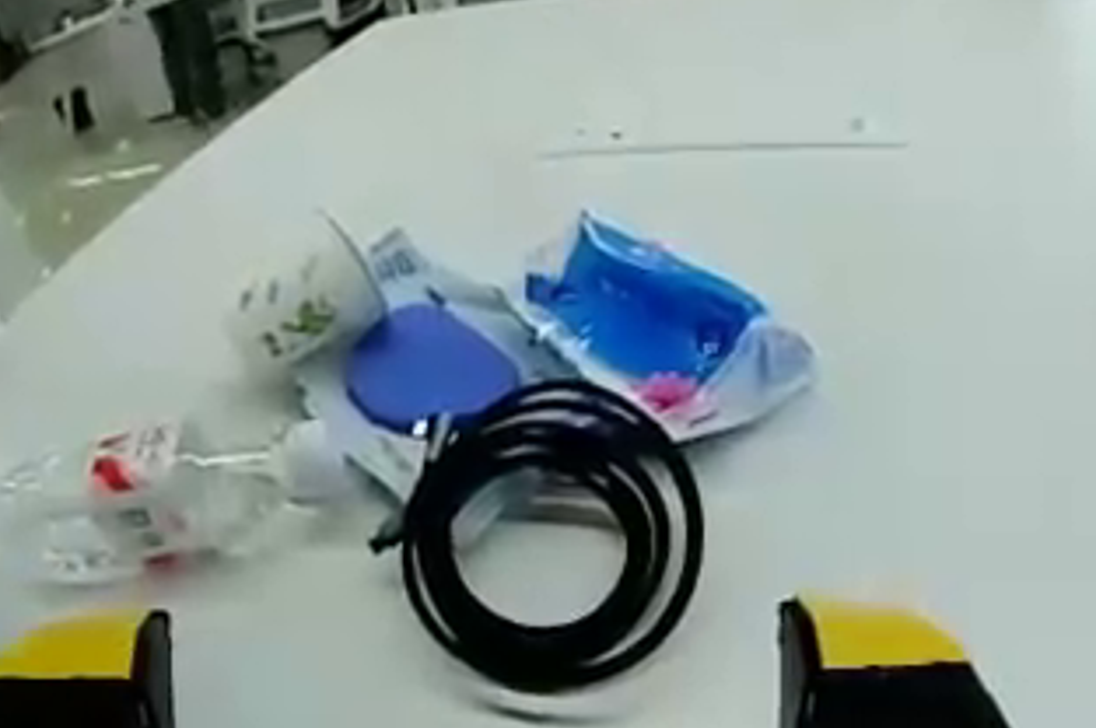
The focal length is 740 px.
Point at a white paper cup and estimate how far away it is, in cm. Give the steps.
Position in the image: (313, 306)
Edges: (246, 354), (362, 264)
Size in the image = sqrt((362 - 246)**2 + (354 - 264)**2) = 147 px
True size ~ 7.7 cm
Depth = focal length * true size / size in the image = 740 * 7.7 / 147 = 38.8 cm
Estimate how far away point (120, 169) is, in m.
3.604
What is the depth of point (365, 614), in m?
0.274
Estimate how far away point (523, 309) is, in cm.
37.3
